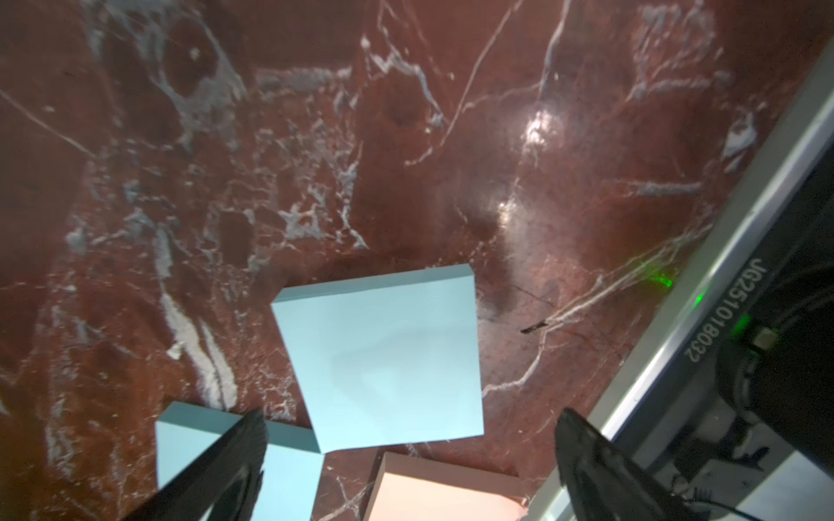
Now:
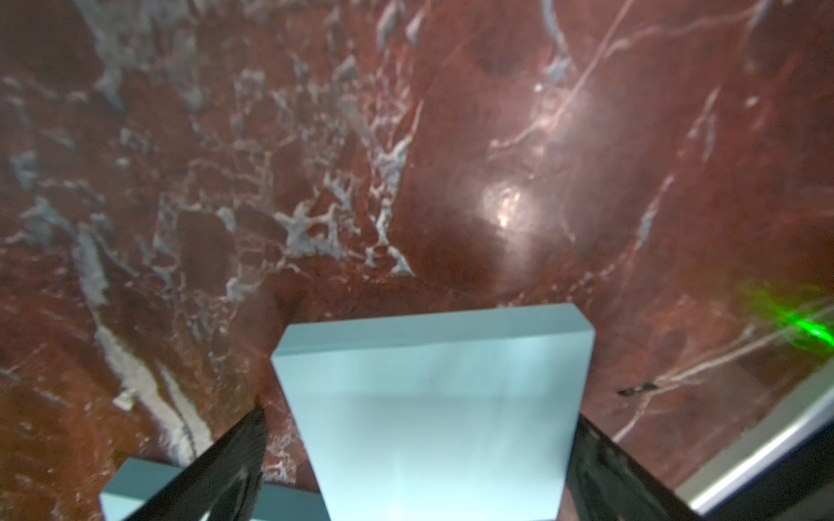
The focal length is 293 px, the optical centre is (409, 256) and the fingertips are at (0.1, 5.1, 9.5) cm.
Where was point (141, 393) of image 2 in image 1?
[187, 345]
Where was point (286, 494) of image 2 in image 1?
[289, 428]
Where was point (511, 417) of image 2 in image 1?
[433, 347]
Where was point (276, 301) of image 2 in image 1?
[280, 270]
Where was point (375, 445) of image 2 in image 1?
[348, 368]
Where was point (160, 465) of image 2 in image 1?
[196, 406]
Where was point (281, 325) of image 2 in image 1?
[283, 287]
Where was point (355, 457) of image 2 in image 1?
[334, 383]
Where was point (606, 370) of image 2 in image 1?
[509, 313]
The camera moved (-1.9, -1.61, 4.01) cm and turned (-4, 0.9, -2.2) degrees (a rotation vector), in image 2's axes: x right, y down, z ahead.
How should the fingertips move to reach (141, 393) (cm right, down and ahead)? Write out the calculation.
Match in image 1: (187, 345)
Lens distortion: small
Without the rotation = (187, 345) rotated by (4, -0.9, 2.2) degrees = (181, 315)
Shift in y = 315 - 393 = -78 px
Pixels from centre = 315 - 256 = 59 px
Depth = (focal length * move down - pixels from centre * move ahead) / shift = (293 * (-1.61) - 59 * 4.01) / (-78) = (-471.73 - 236.59) / (-78) = -708.32 / (-78) = 9.1 cm
Right of the camera ≈ -8.3 cm
Down from the camera ≈ 4.0 cm
From the fingertips = (right, down, depth) - fingertips = (-8.3, 4.0, 9.1) - (0.1, 5.1, 9.5) = (-8.4, -1.1, -0.4) cm
Is that point where the fingertips would close? no
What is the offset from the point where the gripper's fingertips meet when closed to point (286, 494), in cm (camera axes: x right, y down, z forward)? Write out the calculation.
Match in image 1: (289, 428)
Lens distortion: small
Without the rotation = (289, 428) rotated by (4, -0.9, 2.2) degrees = (282, 398)
Shift in y = 398 - 494 = -96 px
Pixels from centre = 398 - 256 = 142 px
Depth = (focal length * move down - pixels from centre * move ahead) / shift = (293 * (-1.61) - 142 * 4.01) / (-96) = (-471.73 - 569.42) / (-96) = -1041.15 / (-96) = 10.8 cm
Right of the camera ≈ -4.5 cm
Down from the camera ≈ 8.2 cm
From the fingertips = (right, down, depth) - fingertips = (-4.5, 8.2, 10.8) - (0.1, 5.1, 9.5) = (-4.6, 3.1, 1.3) cm
Is that point where the fingertips would close? no
